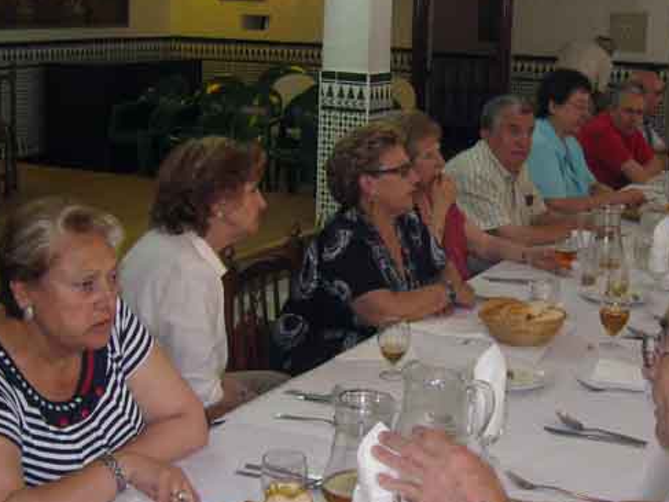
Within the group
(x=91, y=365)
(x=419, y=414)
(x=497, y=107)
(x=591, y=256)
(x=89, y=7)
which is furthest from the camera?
(x=89, y=7)

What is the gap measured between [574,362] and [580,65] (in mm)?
5673

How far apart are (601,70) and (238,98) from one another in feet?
10.8

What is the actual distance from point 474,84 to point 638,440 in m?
9.02

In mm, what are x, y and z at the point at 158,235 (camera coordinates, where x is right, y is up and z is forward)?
(-461, 40, 3029)

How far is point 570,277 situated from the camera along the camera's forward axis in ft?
13.0

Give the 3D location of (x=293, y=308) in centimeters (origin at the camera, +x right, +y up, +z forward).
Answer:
(-12, -18, 350)

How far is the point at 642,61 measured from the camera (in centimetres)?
1066

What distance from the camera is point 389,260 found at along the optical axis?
350 centimetres

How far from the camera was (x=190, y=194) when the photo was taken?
302 centimetres

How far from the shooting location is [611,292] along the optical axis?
331 cm

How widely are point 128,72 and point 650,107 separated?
5.85 metres

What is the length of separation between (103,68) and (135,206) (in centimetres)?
238

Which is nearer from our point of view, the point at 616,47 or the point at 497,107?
the point at 497,107

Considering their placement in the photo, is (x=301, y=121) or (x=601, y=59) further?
(x=301, y=121)

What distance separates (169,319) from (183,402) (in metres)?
0.54

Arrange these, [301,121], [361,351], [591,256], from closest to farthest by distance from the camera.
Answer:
[361,351] → [591,256] → [301,121]

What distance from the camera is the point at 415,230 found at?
372 cm

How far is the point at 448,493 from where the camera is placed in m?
1.75

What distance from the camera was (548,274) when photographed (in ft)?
13.2

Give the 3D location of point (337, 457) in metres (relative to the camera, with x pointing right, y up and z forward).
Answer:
(0.01, -0.35, 1.94)

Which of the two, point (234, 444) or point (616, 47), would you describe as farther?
point (616, 47)

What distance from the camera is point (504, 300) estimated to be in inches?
129
